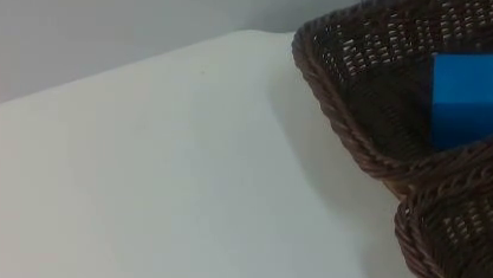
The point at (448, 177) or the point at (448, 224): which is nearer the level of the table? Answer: It's the point at (448, 224).
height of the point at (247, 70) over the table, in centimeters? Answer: Its height is 0.0 centimetres.
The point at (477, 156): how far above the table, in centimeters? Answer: It's 6.9 centimetres up.
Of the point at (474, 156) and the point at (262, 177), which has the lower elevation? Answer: The point at (262, 177) is lower.
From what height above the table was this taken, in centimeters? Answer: The camera is at 43.3 centimetres.
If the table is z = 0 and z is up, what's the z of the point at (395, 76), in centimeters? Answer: Its height is 1.6 centimetres.
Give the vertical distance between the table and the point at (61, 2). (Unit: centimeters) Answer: Its height is 7.9 centimetres.
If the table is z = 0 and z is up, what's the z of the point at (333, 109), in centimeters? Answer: Its height is 7.1 centimetres.
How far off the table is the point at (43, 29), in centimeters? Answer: It's 6.1 centimetres up.
